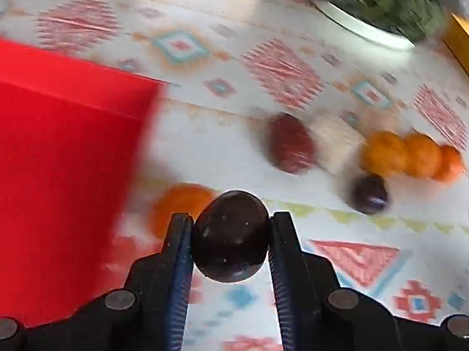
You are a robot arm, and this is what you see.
Operator: Which side of the photo is the red tray near (x=11, y=144) not on, left or right?
Robot: Right.
Operator: If the picture loses rows of pixels from its top, does the wrinkled dark date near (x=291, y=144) outlast the dark round fruit near (x=231, y=237)?
Robot: No.
Operator: If the image is covered over from the bottom upward, is the wrinkled dark date hidden before the dark round fruit near (x=231, y=237)?
Robot: No.
